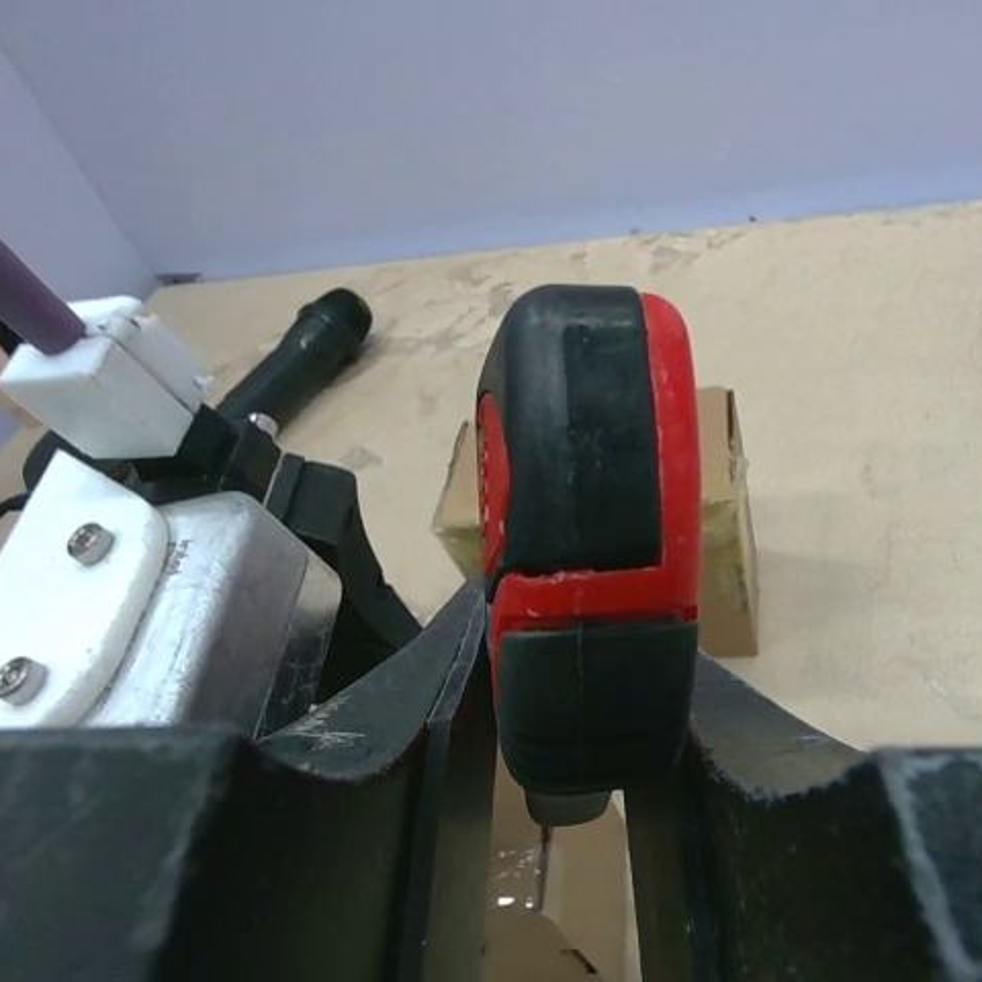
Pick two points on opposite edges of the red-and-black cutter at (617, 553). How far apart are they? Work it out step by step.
Real size ≈ 1.9 cm
Opposite edges: (484, 558), (699, 550)
Apparent size = sqrt((699 - 484)^2 + (558 - 550)^2) = 215 px
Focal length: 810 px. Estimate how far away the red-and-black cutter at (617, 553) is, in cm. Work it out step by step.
Depth = focal length * real size / apparent size = 810 * 1.9 / 215 = 7.2 cm
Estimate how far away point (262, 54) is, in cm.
62.2
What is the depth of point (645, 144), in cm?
60.1
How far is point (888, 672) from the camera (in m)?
0.32
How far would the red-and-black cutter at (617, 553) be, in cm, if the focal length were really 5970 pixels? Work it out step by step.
Depth = focal length * real size / apparent size = 5970 * 1.9 / 215 = 52.8 cm
